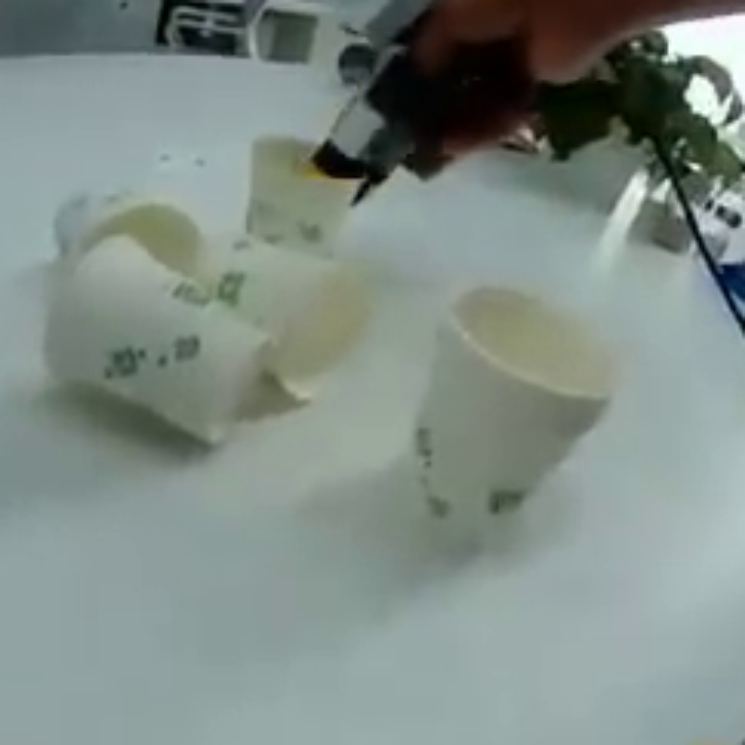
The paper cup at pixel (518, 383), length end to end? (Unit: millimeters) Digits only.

99

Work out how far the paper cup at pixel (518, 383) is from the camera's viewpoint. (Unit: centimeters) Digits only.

20.9

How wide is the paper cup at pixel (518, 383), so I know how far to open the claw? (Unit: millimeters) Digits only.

55

